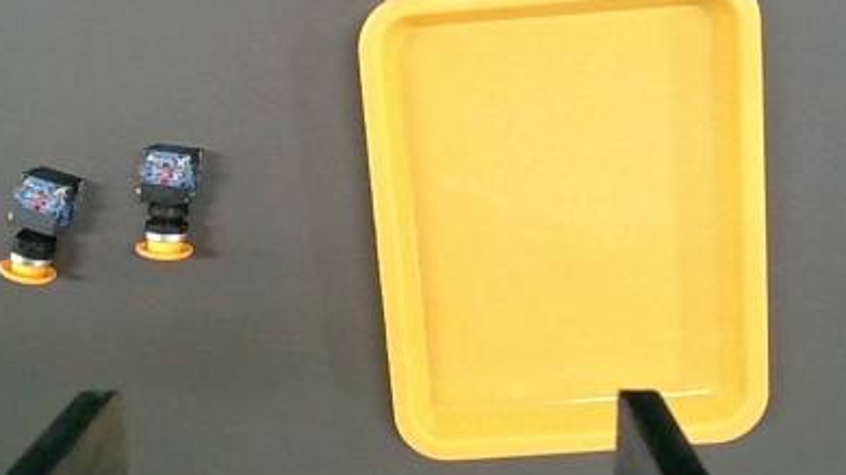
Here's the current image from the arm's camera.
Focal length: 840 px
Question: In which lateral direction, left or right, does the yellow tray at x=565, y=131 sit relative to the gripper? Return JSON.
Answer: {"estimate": "right"}

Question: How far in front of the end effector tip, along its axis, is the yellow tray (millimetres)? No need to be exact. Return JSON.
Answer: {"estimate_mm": 426}

